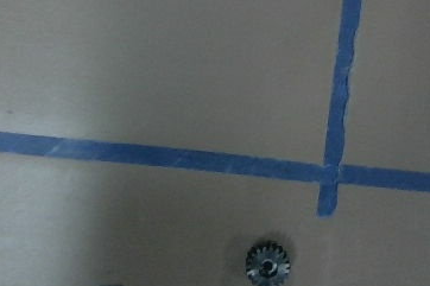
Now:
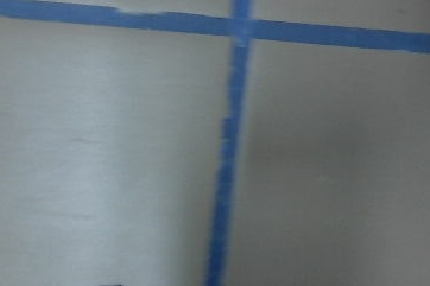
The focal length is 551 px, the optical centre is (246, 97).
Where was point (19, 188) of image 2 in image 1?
out of view
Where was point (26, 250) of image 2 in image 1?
out of view
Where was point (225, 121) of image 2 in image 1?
out of view
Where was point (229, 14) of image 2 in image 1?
out of view
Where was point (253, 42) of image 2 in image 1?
out of view
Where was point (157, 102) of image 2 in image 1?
out of view
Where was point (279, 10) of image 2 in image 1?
out of view
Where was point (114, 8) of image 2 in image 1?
out of view
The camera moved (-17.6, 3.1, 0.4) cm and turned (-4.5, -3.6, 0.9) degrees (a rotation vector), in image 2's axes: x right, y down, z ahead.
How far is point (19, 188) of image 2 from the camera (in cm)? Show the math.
Match in image 1: out of view, so can't triangulate
Depth ≈ 29.1 cm
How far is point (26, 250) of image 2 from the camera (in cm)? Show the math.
Match in image 1: out of view, so can't triangulate
Depth ≈ 29.4 cm
